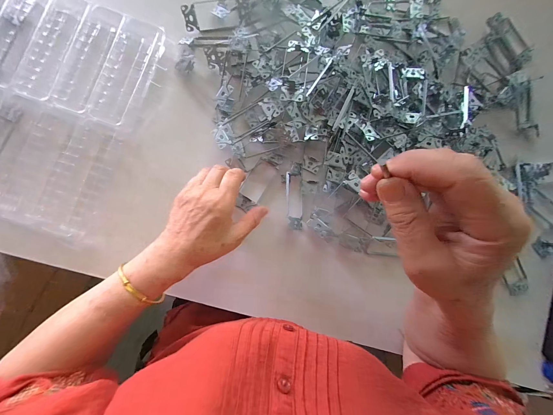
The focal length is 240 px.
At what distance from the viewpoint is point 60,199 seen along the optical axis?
34.8 cm

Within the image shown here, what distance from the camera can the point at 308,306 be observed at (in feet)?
1.199

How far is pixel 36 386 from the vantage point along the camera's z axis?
0.754 ft

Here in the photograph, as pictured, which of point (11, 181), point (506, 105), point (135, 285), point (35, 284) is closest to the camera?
point (135, 285)

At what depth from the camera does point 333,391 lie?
0.216 m

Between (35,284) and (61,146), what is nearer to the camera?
(61,146)

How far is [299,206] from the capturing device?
1.257 feet

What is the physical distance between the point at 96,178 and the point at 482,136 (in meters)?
0.626

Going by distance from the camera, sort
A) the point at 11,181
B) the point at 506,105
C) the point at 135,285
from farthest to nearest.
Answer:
1. the point at 506,105
2. the point at 11,181
3. the point at 135,285

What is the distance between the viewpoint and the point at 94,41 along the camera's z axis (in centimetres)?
36.7

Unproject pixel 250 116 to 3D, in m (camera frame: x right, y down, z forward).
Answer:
(-0.042, -0.146, 0.376)

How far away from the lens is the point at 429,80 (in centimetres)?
36.6

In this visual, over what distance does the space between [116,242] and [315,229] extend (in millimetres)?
299

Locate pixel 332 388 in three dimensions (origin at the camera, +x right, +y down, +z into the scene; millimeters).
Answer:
(52, 168, 218)

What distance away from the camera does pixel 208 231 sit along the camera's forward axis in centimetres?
27.7

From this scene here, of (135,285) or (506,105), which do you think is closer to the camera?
(135,285)

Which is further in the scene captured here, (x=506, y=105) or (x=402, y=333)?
(x=506, y=105)

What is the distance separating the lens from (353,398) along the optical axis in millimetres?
211

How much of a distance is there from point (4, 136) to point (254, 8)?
1.393 feet

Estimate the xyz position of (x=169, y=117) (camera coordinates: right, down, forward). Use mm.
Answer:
(-169, -142, 372)

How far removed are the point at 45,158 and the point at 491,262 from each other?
1.761 ft

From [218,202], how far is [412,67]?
38.7 centimetres

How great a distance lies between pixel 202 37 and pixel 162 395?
0.477 metres
